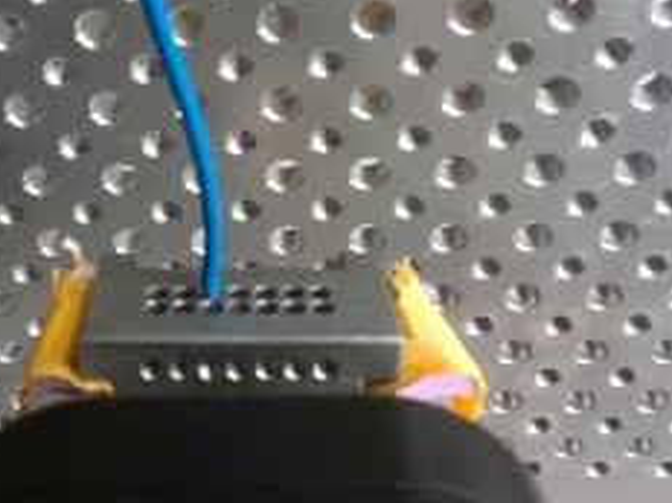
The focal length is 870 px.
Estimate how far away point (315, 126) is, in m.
0.202
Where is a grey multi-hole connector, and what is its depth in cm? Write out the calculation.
Location: (295, 335)
Edge pixels: (85, 325), (397, 325)
Size in the image = 397 - 85 = 312 px
Physical size ≈ 4.1 cm
Depth = focal length × physical size / size in the image = 870 × 4.1 / 312 = 11.4 cm
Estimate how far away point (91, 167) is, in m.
0.213
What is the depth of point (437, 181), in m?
0.209
